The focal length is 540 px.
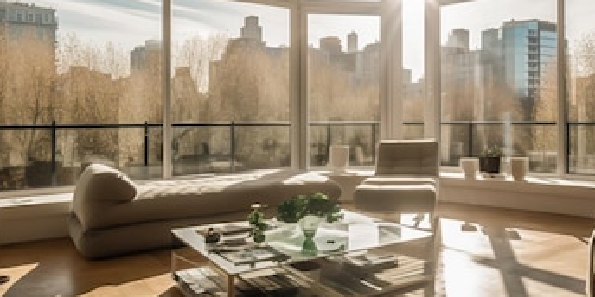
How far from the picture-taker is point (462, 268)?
3444 mm

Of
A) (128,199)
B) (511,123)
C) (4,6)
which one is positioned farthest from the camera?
(511,123)

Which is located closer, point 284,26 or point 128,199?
point 128,199

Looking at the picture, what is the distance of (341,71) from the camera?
6.63 m

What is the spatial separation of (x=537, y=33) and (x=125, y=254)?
4.59 metres

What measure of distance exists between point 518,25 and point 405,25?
1375 mm

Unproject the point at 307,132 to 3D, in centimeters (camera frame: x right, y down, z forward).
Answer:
(13, -20, 653)

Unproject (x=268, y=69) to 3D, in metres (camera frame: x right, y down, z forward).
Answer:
(-0.32, -0.93, 6.34)

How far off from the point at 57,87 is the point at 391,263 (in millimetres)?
3586

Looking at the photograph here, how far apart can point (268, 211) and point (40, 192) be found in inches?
85.0

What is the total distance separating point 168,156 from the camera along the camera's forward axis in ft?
18.8

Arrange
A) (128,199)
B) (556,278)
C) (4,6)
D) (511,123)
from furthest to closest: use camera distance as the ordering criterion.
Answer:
(511,123) > (4,6) > (128,199) > (556,278)

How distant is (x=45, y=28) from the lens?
16.7ft

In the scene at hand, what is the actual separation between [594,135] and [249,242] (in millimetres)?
3916

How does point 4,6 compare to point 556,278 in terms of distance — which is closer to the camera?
point 556,278

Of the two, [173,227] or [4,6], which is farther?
[4,6]

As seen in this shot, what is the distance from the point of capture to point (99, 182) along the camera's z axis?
388 centimetres

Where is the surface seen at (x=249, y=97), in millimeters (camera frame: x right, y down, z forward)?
(-529, -592, 6238)

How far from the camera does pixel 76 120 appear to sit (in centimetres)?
527

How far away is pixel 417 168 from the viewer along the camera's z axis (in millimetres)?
5160

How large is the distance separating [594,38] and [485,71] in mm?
1250

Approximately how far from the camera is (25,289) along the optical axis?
3378 millimetres

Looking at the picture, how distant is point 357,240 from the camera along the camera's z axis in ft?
10.1
